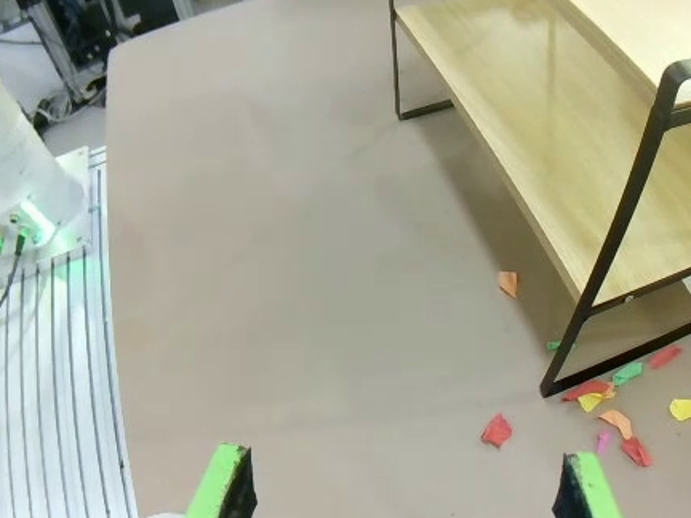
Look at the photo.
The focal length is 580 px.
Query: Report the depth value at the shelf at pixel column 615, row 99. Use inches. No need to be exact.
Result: 19
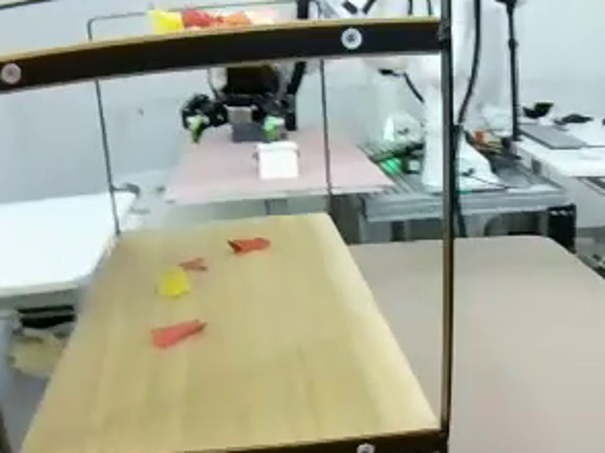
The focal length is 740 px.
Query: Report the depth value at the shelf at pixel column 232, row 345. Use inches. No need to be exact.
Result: 17
